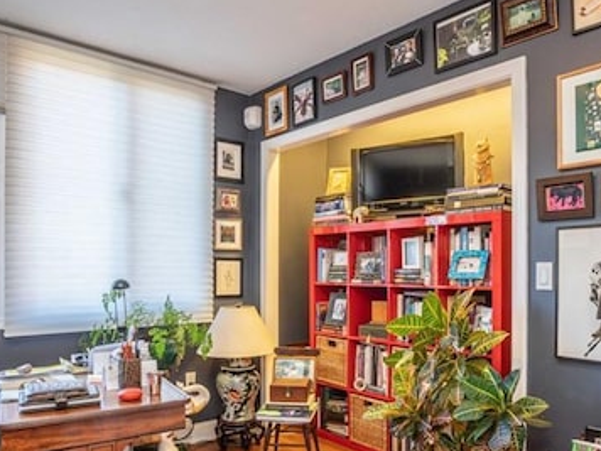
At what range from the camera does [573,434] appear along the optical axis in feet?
6.42

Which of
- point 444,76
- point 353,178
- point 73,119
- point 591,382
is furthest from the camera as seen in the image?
point 353,178

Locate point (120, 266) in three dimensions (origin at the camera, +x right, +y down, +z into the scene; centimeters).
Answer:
(-119, 29, 332)

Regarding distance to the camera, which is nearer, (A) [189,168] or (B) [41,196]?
(B) [41,196]

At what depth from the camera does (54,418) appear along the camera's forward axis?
5.51 ft

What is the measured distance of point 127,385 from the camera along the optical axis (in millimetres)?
2022

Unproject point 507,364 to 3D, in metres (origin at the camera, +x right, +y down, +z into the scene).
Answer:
(1.14, 0.76, 2.46)

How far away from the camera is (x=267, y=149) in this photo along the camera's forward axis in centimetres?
391

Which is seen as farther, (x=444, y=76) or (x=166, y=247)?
(x=166, y=247)

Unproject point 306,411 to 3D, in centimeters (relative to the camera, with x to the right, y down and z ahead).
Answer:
(4, 121, 299)

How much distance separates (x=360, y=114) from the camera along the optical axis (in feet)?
10.2

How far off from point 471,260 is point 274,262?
168cm

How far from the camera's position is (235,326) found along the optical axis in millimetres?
3126

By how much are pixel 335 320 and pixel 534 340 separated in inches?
67.2

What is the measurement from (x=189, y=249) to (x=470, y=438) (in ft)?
7.85

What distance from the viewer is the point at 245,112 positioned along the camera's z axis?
4.03m

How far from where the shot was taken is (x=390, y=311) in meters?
3.25

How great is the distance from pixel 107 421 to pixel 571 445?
1.93 metres

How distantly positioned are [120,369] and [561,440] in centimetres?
198

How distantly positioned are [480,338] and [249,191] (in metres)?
2.38

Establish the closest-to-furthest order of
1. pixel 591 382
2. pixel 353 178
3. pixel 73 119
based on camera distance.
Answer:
pixel 591 382
pixel 73 119
pixel 353 178

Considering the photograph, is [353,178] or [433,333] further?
[353,178]

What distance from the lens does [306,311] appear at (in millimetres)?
4278
